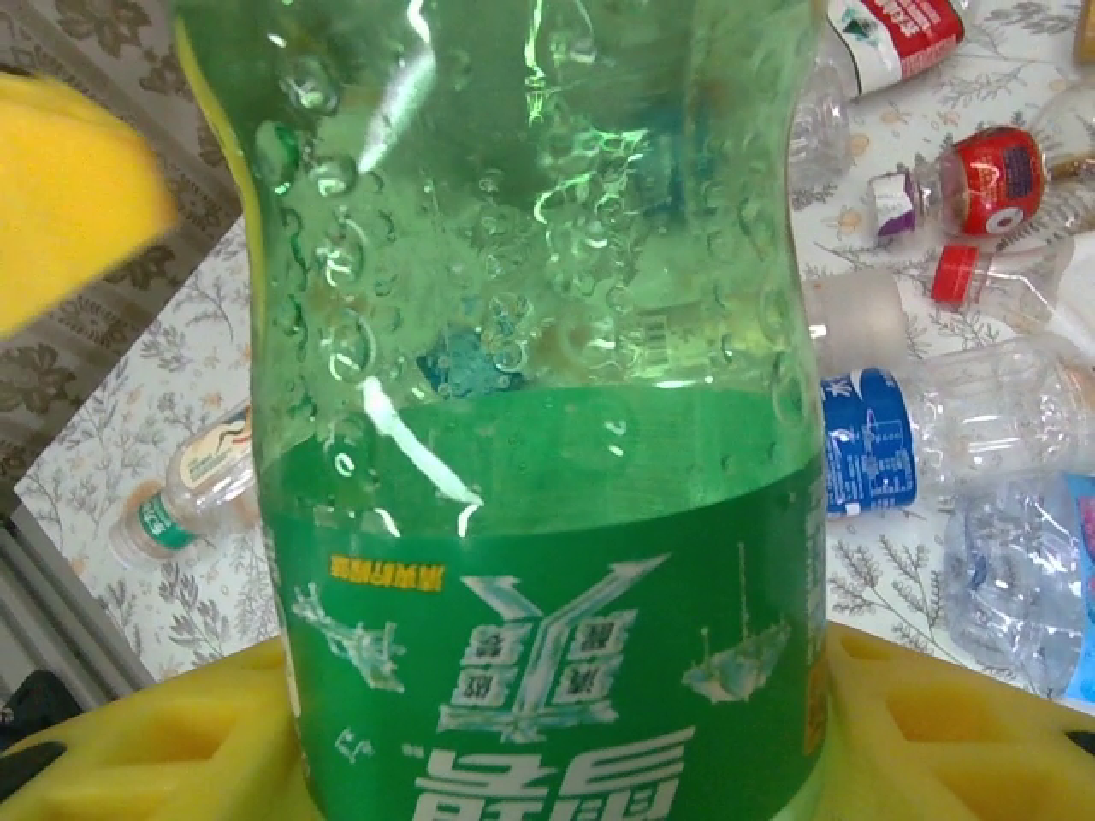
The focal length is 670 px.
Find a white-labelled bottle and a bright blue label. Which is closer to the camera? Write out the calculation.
White-labelled bottle: at (207, 496), depth ≈ 40.5 cm
Bright blue label: at (868, 431), depth ≈ 28.1 cm
Compare the depths: 28.1 < 40.5
Closer to the camera: bright blue label
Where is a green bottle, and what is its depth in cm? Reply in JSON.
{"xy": [534, 383], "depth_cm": 4.6}
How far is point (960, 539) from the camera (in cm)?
30.6
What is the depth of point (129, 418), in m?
0.537
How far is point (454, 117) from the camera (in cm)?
4.4
